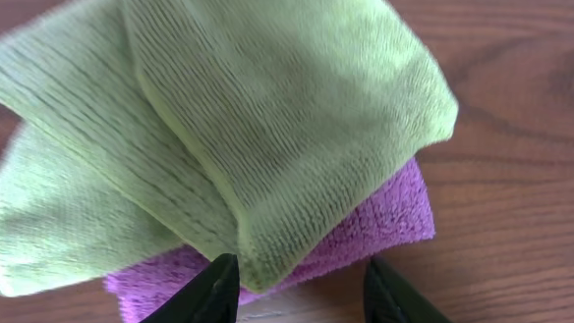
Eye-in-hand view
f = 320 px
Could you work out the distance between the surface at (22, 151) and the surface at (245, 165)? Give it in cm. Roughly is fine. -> around 9 centimeters
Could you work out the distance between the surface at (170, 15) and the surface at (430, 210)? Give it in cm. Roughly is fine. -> around 15 centimeters
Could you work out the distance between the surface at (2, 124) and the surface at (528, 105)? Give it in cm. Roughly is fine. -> around 31 centimeters
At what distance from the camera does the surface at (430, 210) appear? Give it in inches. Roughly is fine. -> around 6 inches
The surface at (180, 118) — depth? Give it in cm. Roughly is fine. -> around 12 centimeters
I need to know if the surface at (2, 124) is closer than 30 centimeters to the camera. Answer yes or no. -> yes
